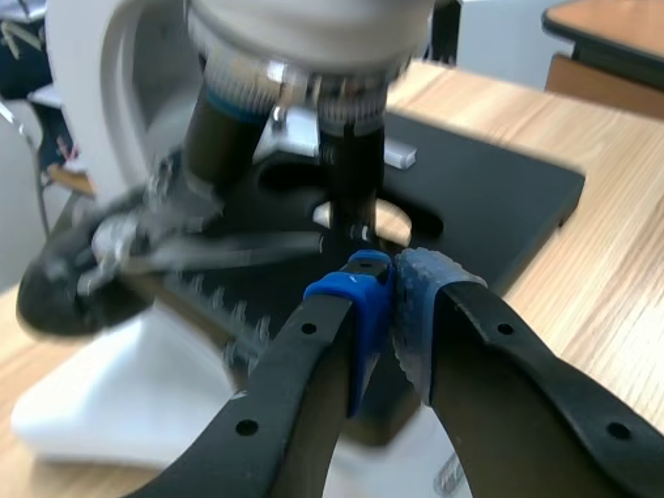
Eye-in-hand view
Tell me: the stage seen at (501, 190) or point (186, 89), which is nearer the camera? stage seen at (501, 190)
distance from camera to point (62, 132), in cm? 112.6
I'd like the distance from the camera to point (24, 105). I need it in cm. 112.5
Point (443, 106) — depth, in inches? 25.3
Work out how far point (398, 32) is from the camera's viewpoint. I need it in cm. 11.9
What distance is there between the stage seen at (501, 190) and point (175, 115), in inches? 5.6
